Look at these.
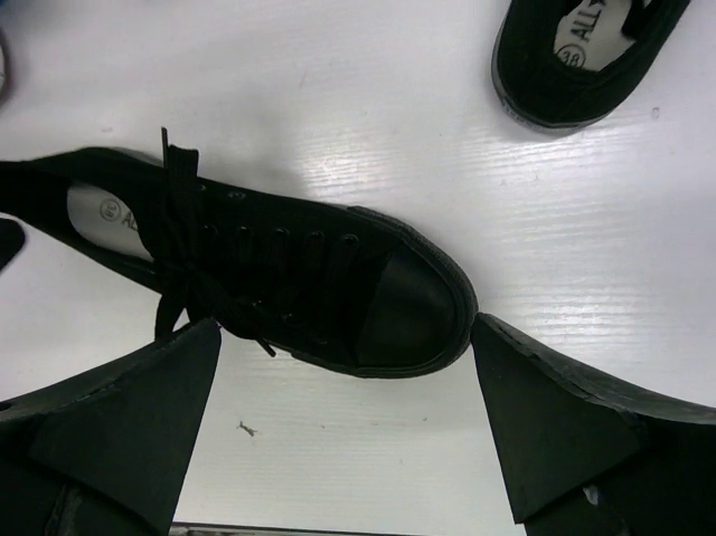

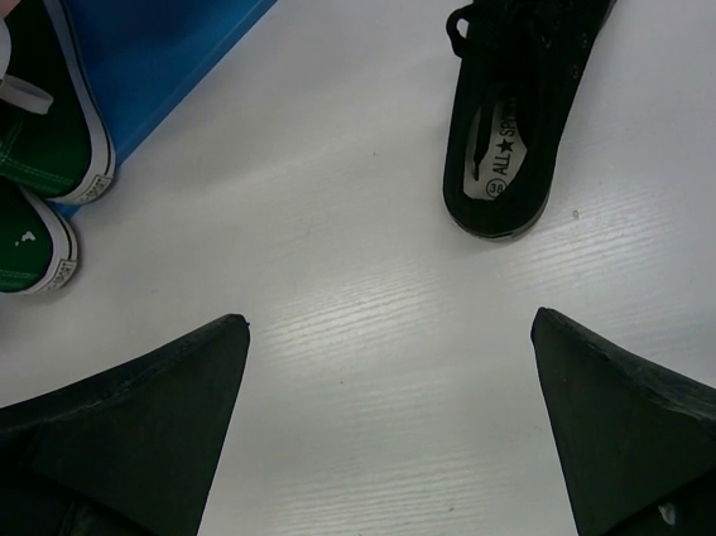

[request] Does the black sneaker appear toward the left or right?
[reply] right
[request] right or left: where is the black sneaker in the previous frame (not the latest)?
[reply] right
